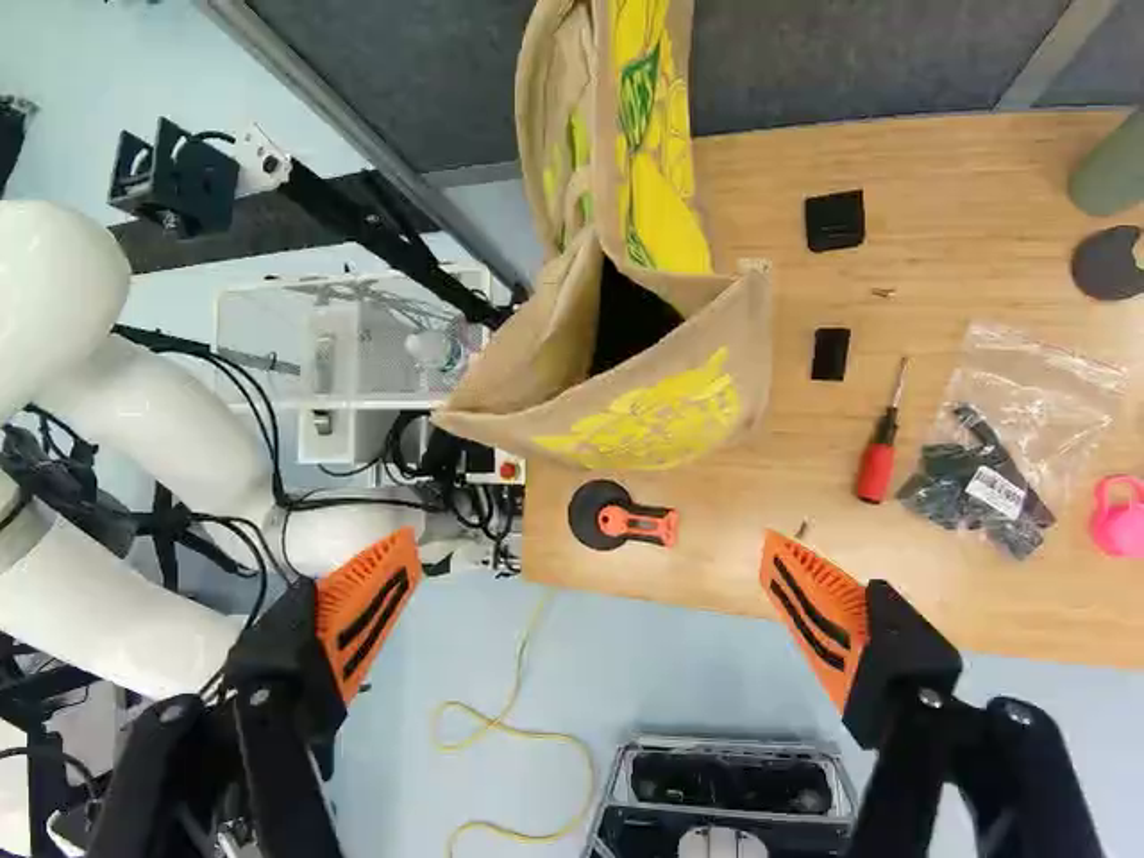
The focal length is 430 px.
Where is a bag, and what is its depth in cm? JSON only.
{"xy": [601, 88], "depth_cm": 28.0}
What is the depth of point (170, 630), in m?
0.40
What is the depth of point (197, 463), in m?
0.45
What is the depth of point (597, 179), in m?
0.27
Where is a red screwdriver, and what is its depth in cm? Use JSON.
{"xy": [871, 483], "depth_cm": 47.5}
